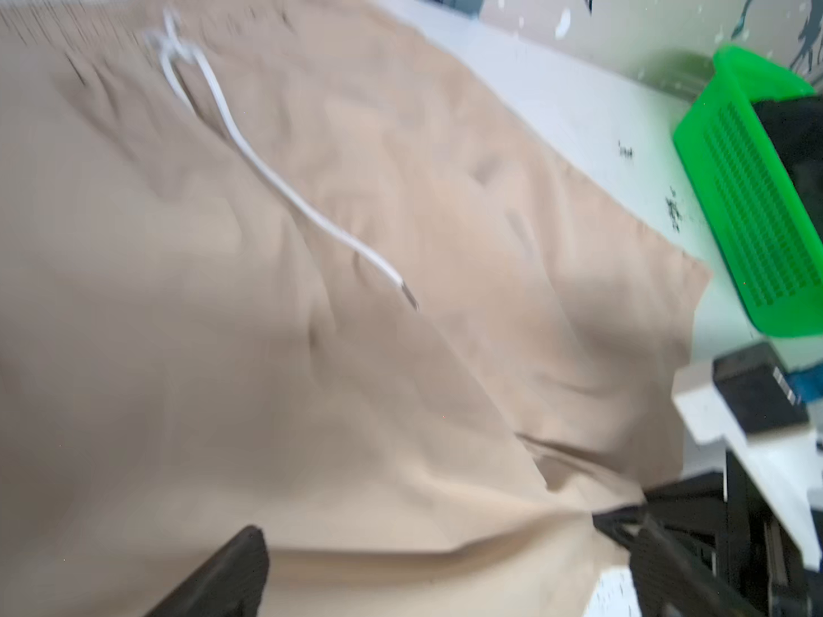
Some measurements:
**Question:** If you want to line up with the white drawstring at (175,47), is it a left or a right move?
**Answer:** left

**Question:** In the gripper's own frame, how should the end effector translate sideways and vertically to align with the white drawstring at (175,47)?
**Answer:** left by 196 millimeters, up by 135 millimeters

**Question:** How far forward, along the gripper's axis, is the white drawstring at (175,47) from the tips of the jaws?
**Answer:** 275 millimeters

